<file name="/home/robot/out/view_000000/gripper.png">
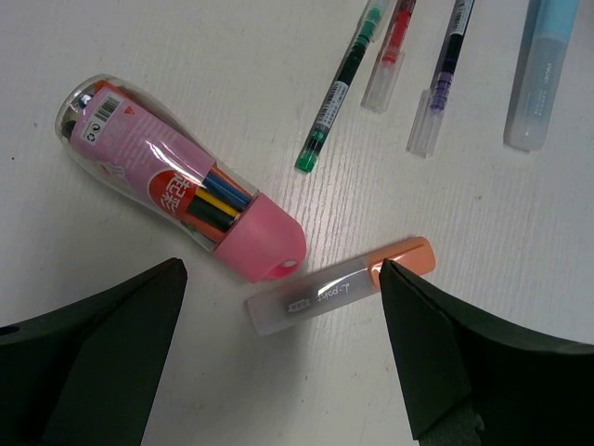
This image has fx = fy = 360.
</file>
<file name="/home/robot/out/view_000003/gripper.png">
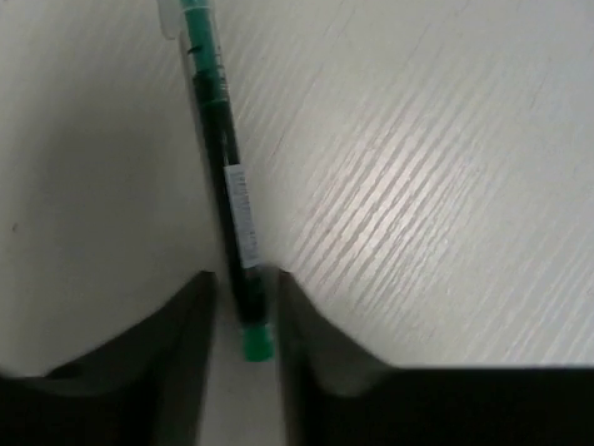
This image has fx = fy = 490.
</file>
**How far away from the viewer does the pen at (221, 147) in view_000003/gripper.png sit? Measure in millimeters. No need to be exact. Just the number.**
143

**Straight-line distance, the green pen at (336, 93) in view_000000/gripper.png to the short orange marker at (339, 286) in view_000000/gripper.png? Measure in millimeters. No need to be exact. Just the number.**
116

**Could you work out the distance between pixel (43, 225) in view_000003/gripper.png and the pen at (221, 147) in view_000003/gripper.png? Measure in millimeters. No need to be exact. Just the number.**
58

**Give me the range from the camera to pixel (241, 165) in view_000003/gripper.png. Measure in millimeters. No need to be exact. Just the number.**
146

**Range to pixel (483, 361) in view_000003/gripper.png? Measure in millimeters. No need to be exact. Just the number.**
160

